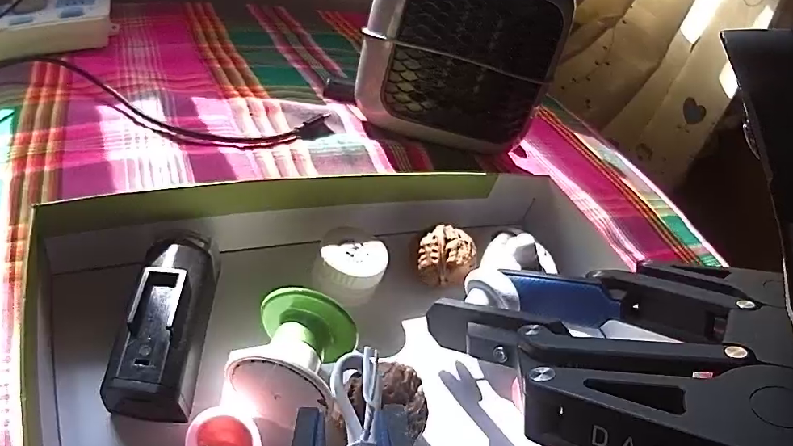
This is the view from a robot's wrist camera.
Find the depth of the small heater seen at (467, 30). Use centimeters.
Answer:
24 centimeters, roughly.
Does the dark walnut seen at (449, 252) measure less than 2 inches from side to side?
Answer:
yes
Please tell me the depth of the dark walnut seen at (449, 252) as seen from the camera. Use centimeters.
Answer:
The camera is 20 centimeters from the dark walnut seen at (449, 252).
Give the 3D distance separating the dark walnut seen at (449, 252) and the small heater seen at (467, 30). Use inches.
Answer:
The distance is about 6 inches.
